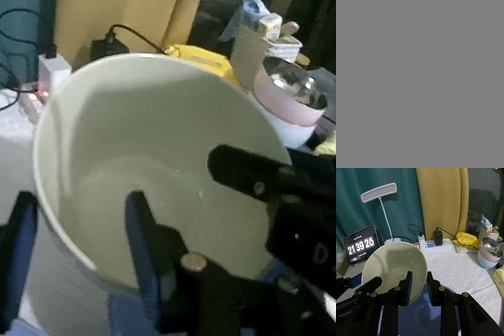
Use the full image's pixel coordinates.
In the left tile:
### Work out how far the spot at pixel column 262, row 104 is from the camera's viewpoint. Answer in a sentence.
In this image, the depth of the spot at pixel column 262, row 104 is roughly 43.4 cm.

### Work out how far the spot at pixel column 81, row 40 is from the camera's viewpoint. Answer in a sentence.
In this image, the depth of the spot at pixel column 81, row 40 is roughly 41.2 cm.

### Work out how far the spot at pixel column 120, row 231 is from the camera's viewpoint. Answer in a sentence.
In this image, the depth of the spot at pixel column 120, row 231 is roughly 16.6 cm.

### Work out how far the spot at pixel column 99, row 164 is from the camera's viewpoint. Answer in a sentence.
In this image, the depth of the spot at pixel column 99, row 164 is roughly 17.8 cm.

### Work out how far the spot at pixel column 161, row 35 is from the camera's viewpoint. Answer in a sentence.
In this image, the depth of the spot at pixel column 161, row 35 is roughly 48.9 cm.

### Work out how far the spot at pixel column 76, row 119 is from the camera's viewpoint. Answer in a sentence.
In this image, the depth of the spot at pixel column 76, row 119 is roughly 15.4 cm.

